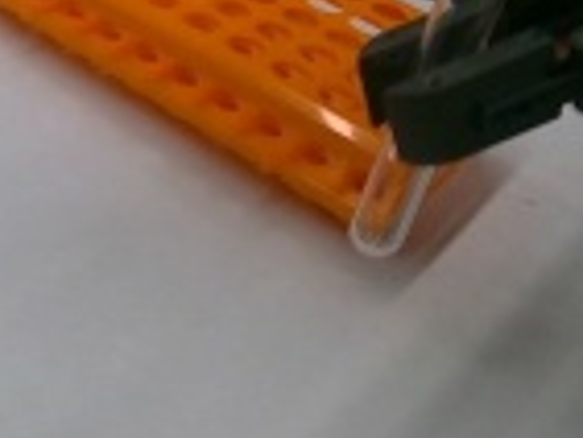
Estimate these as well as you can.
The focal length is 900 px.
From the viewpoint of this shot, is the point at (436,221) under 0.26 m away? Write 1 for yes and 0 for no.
0
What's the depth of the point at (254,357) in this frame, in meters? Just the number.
0.31
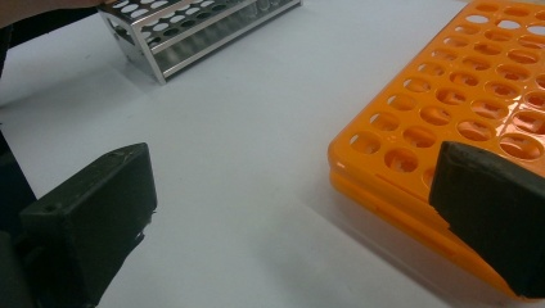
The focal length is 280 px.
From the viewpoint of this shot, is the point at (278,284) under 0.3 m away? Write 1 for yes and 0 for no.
1
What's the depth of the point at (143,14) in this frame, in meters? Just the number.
0.28
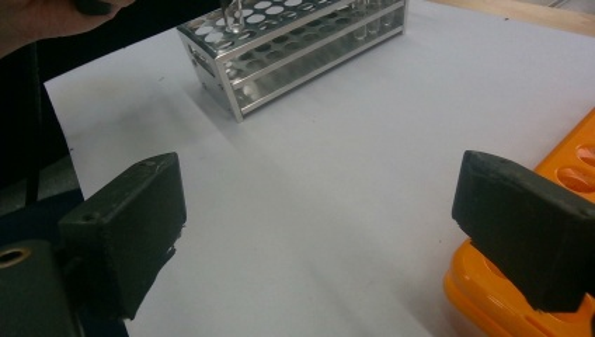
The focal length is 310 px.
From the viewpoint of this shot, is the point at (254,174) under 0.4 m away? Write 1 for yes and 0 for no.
1
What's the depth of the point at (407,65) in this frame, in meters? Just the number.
0.34
